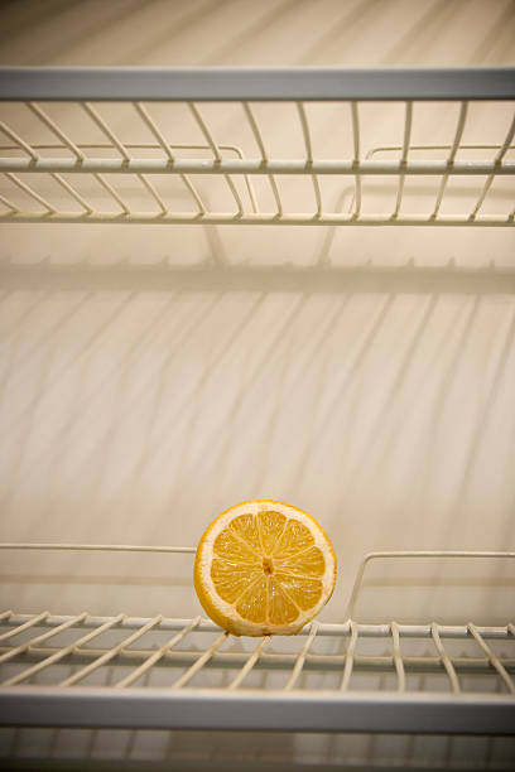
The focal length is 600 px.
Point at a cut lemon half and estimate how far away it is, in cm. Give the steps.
Pixel: (264, 569)
Opposite edges: (196, 589), (332, 548)
Size in pixels = √((332 − 196)² + (589 − 548)²) = 142 px
Real size ≈ 6.0 cm
Depth = focal length × real size ÷ size in pixels = 600 × 6.0 ÷ 142 = 25.4 cm
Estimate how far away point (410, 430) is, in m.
0.31
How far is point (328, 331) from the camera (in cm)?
32.1
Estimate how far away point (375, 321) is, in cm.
31.9
